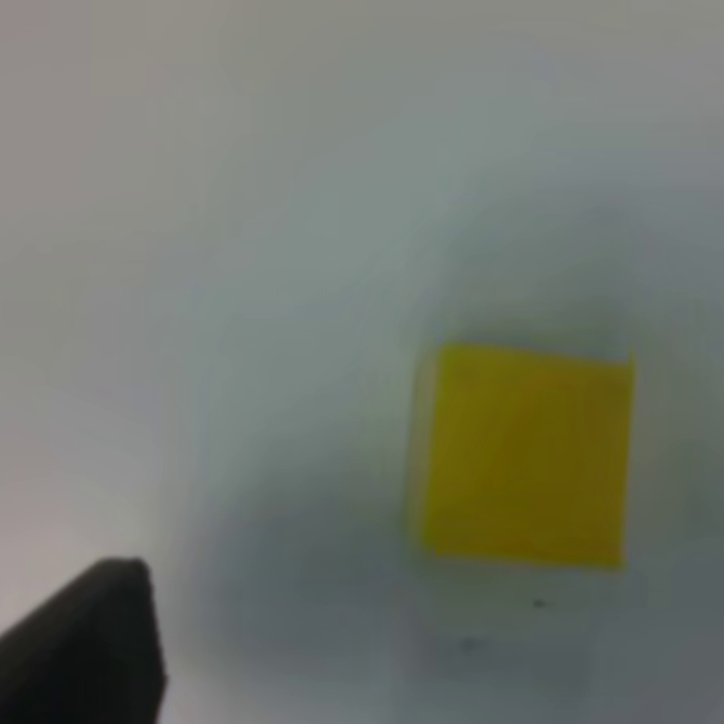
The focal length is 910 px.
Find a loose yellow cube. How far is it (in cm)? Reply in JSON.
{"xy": [524, 453], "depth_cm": 16.7}
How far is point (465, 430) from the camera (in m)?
0.166
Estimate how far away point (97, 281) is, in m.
0.199
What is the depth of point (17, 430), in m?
0.194
